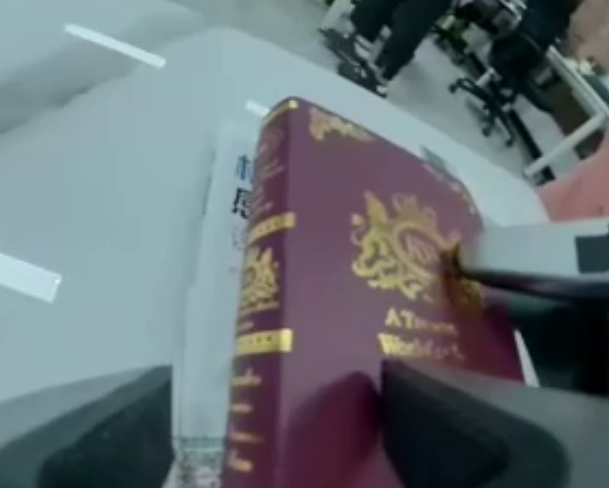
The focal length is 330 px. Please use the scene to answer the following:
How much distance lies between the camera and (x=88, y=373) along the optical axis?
0.11m

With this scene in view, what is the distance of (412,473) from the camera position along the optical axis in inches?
3.64

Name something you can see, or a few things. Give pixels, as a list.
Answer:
- book [325, 311]

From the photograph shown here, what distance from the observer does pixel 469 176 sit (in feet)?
1.33

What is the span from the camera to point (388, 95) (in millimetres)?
1640

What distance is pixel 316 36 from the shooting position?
140.6cm

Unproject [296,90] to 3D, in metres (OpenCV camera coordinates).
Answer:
(-0.005, -0.134, 0.271)

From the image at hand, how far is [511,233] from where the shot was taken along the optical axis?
0.15 m

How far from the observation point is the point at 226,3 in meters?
1.18

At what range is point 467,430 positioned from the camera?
3.20 inches
